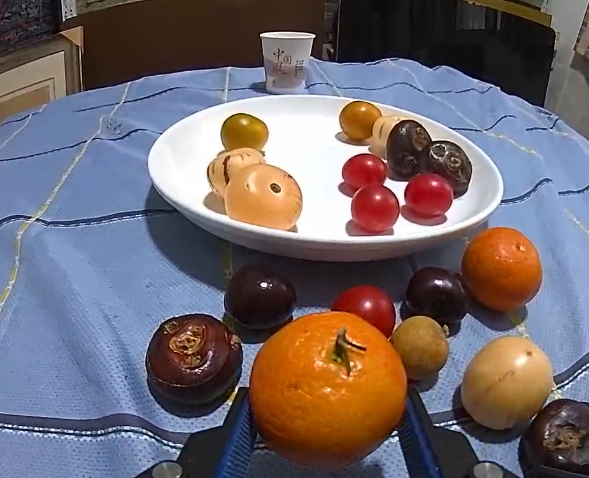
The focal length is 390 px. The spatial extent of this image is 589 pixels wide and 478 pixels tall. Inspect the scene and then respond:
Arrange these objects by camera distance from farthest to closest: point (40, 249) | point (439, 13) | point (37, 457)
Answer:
point (439, 13) > point (40, 249) > point (37, 457)

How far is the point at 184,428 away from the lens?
143mm

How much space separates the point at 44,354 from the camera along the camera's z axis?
0.168 metres

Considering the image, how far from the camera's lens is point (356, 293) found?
0.172 metres

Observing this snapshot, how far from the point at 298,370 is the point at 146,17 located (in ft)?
4.493

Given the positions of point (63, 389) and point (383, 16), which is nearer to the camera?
point (63, 389)

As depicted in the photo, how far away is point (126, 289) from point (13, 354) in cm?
7.7

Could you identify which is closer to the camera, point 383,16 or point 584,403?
point 584,403

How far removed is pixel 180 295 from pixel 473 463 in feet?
0.555

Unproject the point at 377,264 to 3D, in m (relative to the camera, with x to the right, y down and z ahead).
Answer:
(0.048, 0.014, 0.226)

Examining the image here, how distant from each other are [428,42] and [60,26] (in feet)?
4.235

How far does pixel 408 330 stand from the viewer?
0.527ft

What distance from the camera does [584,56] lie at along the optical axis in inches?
48.53

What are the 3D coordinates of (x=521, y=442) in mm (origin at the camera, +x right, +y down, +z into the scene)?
(96, 83, 129)

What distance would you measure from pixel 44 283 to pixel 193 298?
0.099 m

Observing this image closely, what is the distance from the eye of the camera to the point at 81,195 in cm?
29.3

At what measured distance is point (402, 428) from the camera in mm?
99

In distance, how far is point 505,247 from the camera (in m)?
0.184

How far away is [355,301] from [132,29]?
1323 mm

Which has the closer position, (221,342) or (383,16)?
(221,342)

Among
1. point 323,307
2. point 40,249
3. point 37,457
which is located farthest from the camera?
point 40,249

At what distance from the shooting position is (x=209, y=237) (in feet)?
0.806

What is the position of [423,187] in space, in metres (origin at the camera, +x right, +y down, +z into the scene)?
(0.082, -0.035, 0.241)
